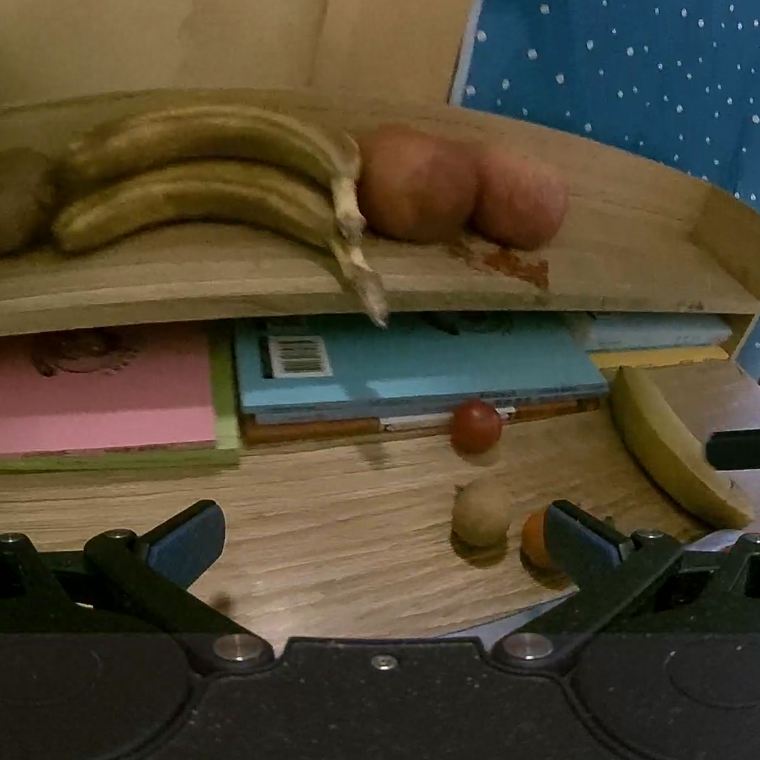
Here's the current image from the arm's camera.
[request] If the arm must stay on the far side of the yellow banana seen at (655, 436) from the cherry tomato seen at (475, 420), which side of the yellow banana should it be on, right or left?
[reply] Right.
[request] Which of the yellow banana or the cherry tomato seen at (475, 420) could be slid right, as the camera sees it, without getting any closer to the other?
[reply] The yellow banana.
